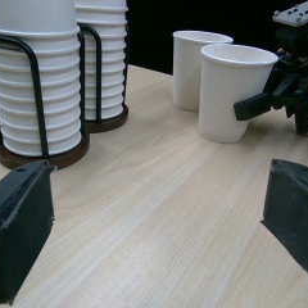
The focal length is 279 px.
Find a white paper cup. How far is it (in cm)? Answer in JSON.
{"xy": [234, 90], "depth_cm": 32.3}
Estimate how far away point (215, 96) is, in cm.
33.7
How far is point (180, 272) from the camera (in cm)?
19.9
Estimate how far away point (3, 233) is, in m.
0.066
